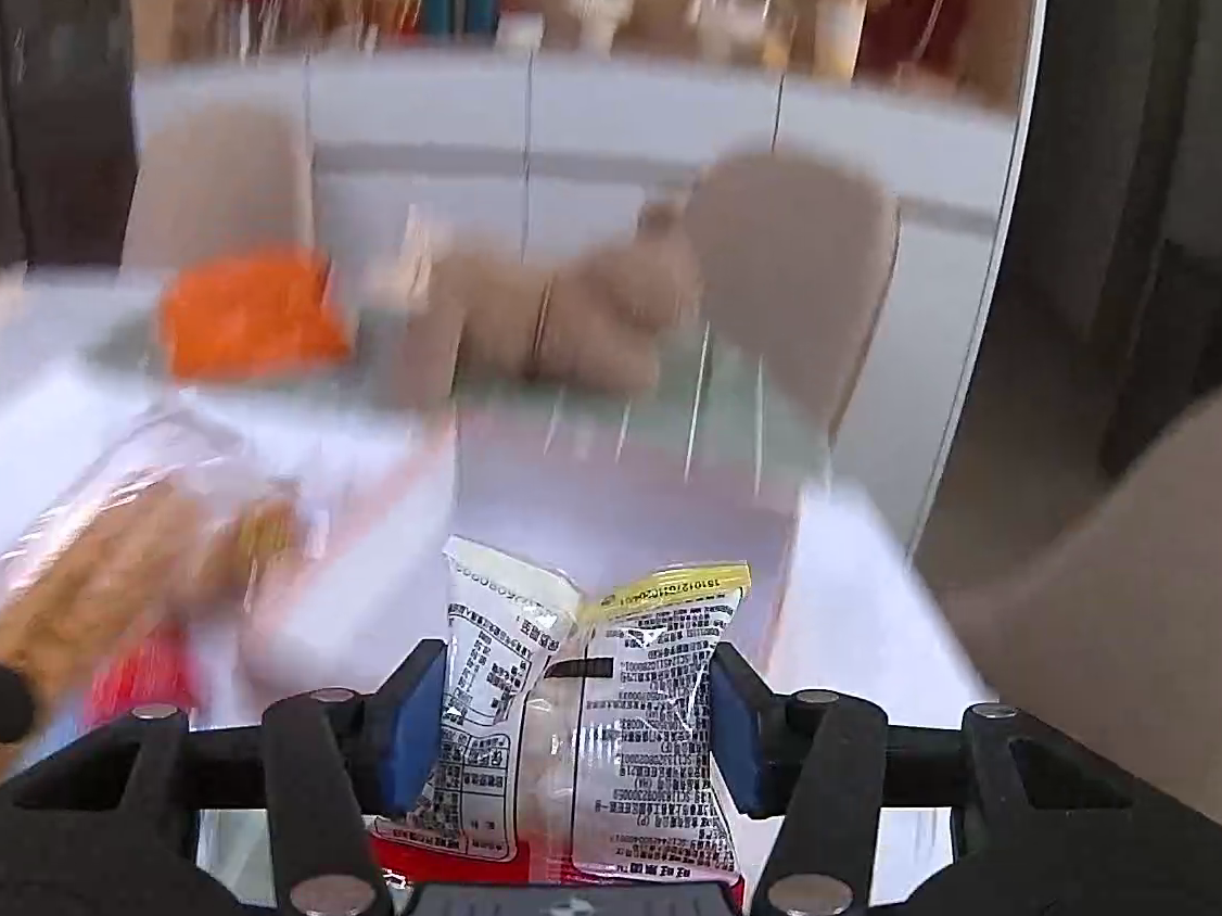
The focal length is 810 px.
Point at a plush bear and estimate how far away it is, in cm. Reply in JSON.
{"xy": [594, 320], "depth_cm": 57.4}
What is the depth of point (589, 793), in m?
0.123
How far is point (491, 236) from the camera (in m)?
1.399
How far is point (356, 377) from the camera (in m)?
0.618
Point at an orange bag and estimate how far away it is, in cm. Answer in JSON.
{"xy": [250, 315], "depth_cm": 60.1}
